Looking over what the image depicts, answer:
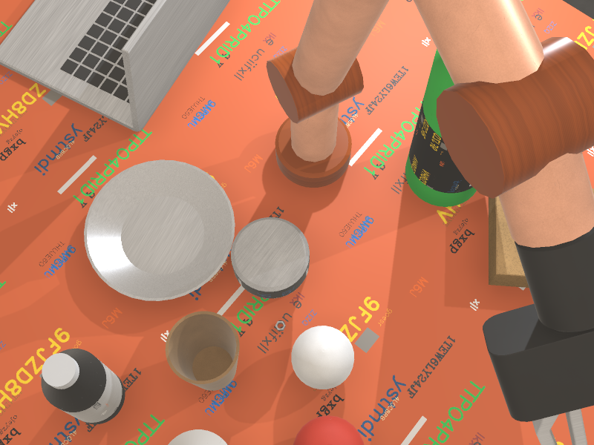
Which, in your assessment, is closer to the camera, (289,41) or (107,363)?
(107,363)

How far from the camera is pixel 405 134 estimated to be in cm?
97.9

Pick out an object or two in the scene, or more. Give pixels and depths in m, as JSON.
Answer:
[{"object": "bottle", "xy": [82, 386], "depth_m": 0.756}, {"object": "can", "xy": [270, 257], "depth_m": 0.888}]

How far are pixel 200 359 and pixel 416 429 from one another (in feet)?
0.777

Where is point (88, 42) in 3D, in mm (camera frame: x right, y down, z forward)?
(-255, -220, 1013)

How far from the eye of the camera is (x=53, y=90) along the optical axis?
100.0 centimetres

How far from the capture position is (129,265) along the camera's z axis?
36.14 inches

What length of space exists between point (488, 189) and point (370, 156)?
50.9 cm

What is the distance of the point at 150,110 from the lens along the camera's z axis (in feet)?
3.186

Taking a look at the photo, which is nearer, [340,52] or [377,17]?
[377,17]

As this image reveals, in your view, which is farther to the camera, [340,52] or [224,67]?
[224,67]

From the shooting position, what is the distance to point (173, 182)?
94.6cm

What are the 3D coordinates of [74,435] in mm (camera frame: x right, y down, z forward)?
(-230, 221, 858)

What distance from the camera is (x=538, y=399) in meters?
0.507

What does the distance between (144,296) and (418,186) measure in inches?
12.80

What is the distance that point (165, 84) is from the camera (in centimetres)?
97.0

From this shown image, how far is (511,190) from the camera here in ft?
1.526

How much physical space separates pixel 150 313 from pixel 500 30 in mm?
575
